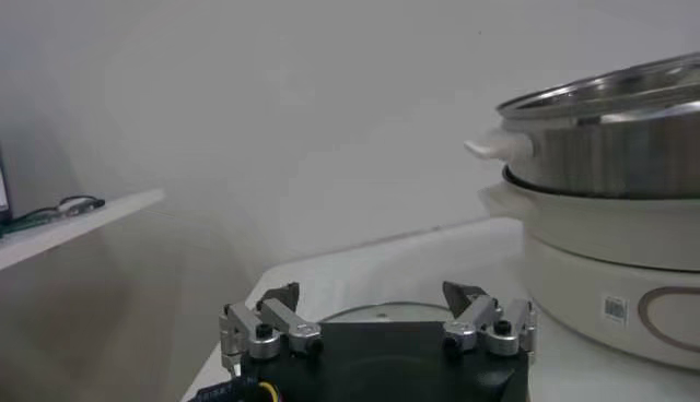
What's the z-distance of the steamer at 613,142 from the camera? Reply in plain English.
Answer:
It's about 0.251 m away.
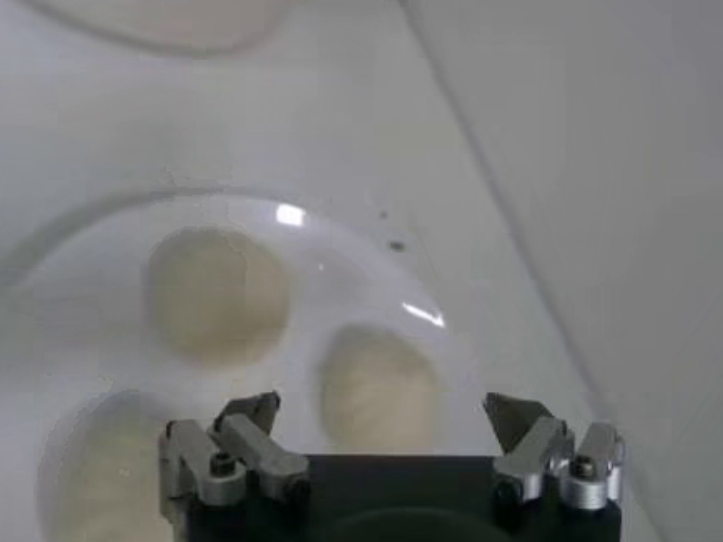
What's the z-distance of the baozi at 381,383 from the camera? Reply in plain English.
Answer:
It's about 0.355 m away.
